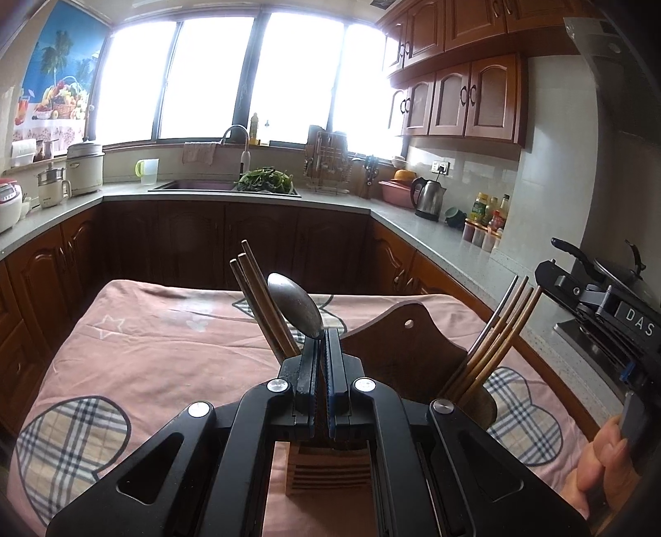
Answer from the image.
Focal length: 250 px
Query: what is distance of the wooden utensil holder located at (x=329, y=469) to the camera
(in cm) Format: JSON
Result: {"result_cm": 13.1}
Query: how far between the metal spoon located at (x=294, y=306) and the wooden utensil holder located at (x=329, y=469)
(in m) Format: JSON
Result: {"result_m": 0.121}
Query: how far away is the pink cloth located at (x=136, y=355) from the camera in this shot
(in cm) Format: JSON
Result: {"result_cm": 26.9}
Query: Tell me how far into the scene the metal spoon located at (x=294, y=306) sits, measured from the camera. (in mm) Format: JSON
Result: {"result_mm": 106}
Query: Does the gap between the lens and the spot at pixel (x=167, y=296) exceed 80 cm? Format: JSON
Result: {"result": false}
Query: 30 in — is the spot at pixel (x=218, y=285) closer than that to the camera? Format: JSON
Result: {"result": false}
